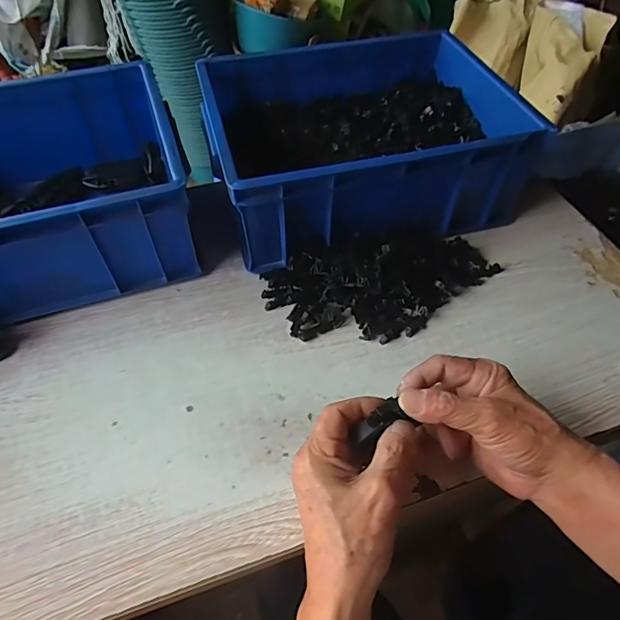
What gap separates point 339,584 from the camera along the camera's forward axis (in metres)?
0.269

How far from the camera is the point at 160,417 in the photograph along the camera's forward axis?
0.407 m

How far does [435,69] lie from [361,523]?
1.946 feet

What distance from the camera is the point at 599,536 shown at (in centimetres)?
29.8

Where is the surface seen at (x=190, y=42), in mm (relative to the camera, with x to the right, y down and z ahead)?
(-349, -785, 1333)

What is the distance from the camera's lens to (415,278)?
46.8 cm

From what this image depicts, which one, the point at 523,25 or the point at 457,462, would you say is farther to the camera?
the point at 523,25

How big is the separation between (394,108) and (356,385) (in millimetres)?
391

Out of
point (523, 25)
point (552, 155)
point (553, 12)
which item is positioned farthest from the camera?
point (523, 25)

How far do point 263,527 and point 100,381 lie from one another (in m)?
0.206

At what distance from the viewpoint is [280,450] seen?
38.8 centimetres

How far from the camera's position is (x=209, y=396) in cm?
42.0

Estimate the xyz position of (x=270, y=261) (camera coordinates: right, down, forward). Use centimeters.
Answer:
(-4.4, -5.5, 50.7)

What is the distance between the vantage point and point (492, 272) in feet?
1.665

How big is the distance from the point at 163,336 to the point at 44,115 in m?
0.330

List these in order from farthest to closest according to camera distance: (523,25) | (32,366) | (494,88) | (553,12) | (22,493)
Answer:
(523,25) > (553,12) > (494,88) > (32,366) > (22,493)

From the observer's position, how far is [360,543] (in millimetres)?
274

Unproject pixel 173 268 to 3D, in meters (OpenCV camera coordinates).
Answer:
(-0.145, -0.044, 0.484)

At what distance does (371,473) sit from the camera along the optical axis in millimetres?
298

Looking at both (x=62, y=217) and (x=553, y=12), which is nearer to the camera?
(x=62, y=217)

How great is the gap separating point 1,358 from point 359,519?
1.238ft

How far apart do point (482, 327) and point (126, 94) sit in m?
0.505
